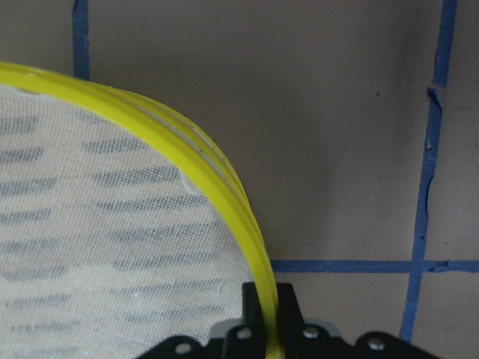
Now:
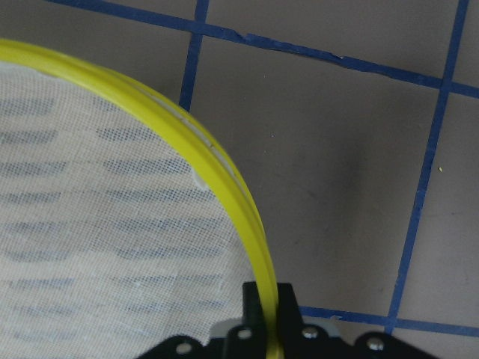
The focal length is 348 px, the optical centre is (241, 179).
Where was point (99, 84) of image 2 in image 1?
moved
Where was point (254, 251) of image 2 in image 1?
moved
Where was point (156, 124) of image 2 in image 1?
moved
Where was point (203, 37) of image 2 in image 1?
out of view
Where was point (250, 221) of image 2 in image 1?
moved
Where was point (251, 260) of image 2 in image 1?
moved
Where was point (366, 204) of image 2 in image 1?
out of view
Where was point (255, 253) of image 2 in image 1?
moved
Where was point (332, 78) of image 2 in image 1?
out of view
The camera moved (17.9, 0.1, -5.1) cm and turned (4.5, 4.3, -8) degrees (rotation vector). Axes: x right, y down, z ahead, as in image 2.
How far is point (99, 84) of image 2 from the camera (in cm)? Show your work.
In image 1: it moved, so can't triangulate
Depth by eye: about 11.3 cm
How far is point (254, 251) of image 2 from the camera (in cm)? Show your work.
In image 1: it moved, so can't triangulate
Depth by eye: about 13.1 cm
